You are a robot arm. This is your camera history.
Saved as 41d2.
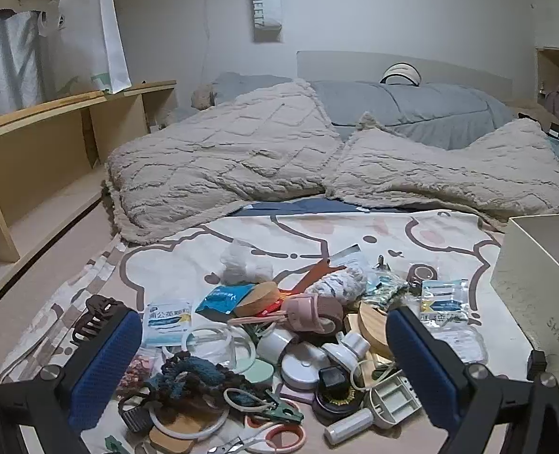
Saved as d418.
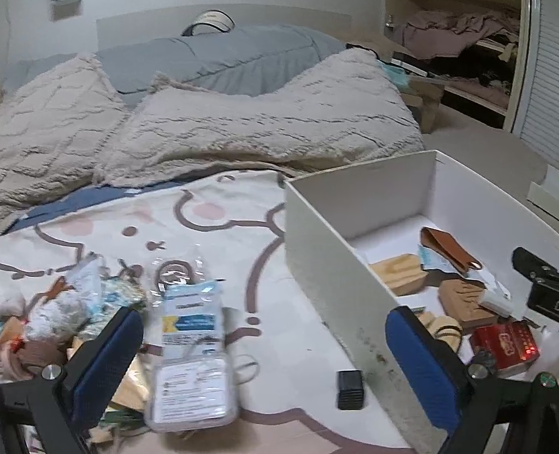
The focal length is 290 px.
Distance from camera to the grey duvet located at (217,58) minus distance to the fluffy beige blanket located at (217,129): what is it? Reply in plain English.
Taking the fluffy beige blanket located at (217,129) as the reference, the grey duvet located at (217,58) is farther away by 0.231 m.
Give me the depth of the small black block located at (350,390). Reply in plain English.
Looking through the camera, the small black block located at (350,390) is about 0.212 m away.
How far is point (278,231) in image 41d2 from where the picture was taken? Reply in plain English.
The z-distance from the camera to point (278,231) in image 41d2 is 0.545 m.
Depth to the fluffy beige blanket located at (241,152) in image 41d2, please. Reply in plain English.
Measured from the camera, the fluffy beige blanket located at (241,152) in image 41d2 is 0.688 m away.
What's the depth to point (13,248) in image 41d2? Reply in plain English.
From where the picture was taken, point (13,248) in image 41d2 is about 0.389 m away.
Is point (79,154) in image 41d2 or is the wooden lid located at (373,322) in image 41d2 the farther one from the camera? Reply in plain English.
Of the pair point (79,154) in image 41d2 and the wooden lid located at (373,322) in image 41d2, the one farther out is point (79,154) in image 41d2.
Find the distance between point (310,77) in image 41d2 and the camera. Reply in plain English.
Looking through the camera, point (310,77) in image 41d2 is about 1.143 m away.
